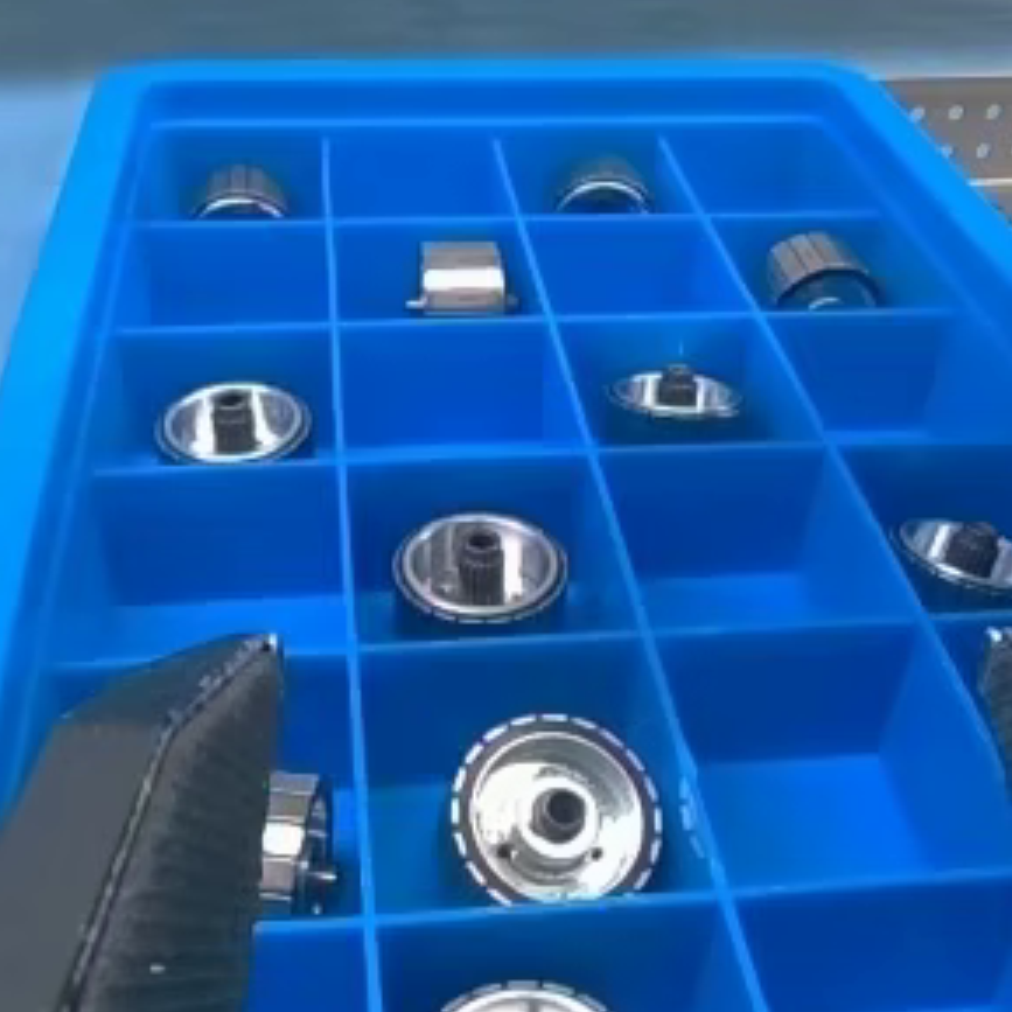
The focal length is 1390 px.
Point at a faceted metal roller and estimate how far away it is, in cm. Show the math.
Position in the image: (551, 803)
Edge pixels: (449, 808), (660, 808)
Span in pixels = 660 − 449 = 211 px
Real span ≈ 3.4 cm
Depth = focal length × real span ÷ span in pixels = 1390 × 3.4 ÷ 211 = 22.4 cm
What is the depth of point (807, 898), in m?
0.203
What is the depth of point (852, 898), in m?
0.205
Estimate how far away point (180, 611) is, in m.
0.281
